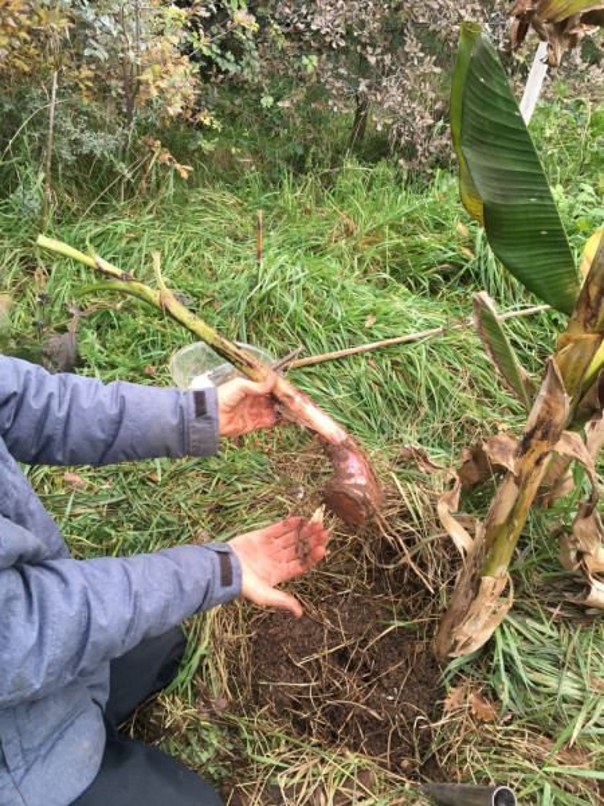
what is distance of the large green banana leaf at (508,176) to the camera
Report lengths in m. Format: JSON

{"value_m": 1.48}

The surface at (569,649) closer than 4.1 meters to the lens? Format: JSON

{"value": true}

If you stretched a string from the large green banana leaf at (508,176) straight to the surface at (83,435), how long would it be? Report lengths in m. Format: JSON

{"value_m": 1.10}

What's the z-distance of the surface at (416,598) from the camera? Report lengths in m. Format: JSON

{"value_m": 2.06}

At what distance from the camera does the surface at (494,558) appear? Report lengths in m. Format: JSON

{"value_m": 1.75}

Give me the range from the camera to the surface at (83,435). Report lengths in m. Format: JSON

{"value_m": 1.86}

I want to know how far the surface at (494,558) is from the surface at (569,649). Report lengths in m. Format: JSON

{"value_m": 0.37}

